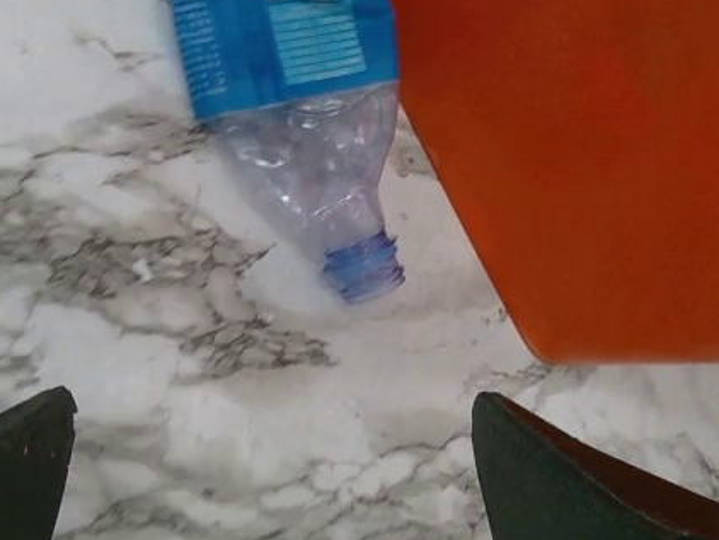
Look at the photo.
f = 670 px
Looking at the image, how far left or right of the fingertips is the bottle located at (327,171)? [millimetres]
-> right: 18 mm
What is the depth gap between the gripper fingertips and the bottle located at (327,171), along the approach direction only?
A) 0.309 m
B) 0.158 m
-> B)
